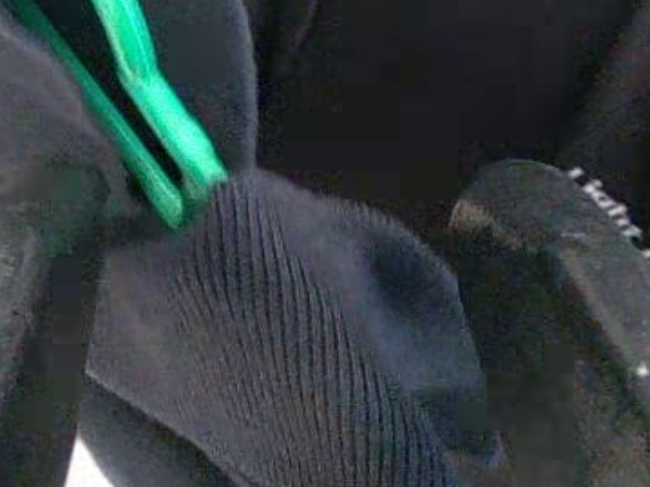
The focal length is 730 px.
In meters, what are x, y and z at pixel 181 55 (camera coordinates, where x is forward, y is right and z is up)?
(0.092, -0.019, 0.025)

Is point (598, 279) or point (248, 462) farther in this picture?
point (248, 462)

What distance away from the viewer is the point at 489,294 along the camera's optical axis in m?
0.090

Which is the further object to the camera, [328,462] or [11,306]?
[328,462]

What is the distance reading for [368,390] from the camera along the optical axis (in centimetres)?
9.2

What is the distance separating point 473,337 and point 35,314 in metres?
0.054

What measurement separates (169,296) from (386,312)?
0.029 meters

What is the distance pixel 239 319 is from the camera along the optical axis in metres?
0.093

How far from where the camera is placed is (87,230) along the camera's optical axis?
8.1 cm

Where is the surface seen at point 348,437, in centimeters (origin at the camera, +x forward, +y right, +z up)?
(9.4, 0.3, -2.4)

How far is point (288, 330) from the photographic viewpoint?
0.092 meters

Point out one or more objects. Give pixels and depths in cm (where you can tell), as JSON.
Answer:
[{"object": "black garment", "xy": [283, 334], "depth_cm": 9.2}, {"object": "green hanger", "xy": [111, 8]}]

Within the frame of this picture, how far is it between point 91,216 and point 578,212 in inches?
2.16

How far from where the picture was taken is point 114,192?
0.315 feet

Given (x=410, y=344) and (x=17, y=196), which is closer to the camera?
(x=17, y=196)

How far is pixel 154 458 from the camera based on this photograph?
0.135 m

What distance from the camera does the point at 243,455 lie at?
10.6 cm

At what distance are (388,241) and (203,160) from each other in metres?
0.027
